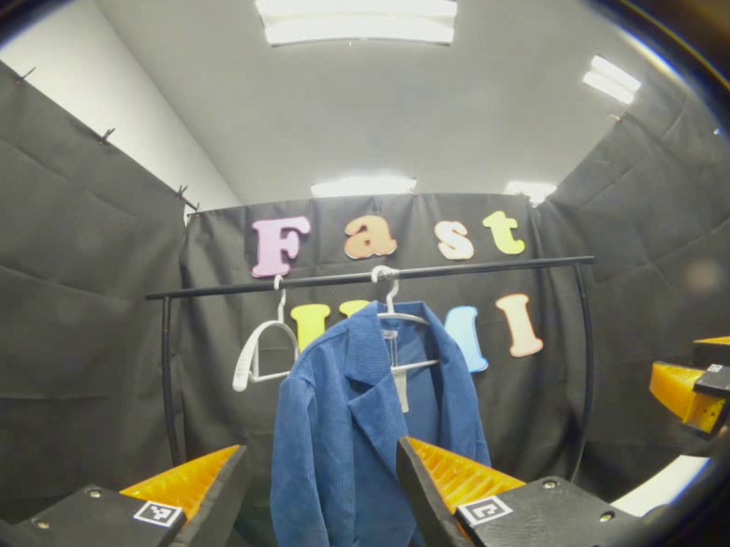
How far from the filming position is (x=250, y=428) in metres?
0.95

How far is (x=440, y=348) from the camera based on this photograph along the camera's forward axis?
52.6 centimetres

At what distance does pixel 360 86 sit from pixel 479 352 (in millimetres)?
2100

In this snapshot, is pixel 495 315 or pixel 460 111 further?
pixel 460 111

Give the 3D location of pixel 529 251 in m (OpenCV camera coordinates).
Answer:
(0.848, -0.135, 1.370)

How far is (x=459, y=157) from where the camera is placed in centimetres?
256.1

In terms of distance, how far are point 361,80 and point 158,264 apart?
192.5 centimetres

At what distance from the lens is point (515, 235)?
4.654 ft

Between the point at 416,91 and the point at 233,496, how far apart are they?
2471mm

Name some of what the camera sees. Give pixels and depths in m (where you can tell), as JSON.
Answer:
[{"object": "blue jacket", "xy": [368, 447], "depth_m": 0.363}, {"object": "empty white hanger", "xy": [263, 349]}, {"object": "black rail", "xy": [368, 276], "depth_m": 0.540}]

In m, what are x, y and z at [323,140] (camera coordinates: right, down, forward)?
(-0.332, -1.363, 2.431)

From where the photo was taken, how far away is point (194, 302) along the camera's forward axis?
115.0 centimetres

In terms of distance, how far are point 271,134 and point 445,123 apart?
1.50m

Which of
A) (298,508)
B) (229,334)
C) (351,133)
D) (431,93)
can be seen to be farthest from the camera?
(351,133)

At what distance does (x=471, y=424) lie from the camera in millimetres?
450

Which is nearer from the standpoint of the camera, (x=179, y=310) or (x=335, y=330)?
(x=335, y=330)

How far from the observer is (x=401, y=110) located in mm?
2055

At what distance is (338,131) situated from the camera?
2313 millimetres
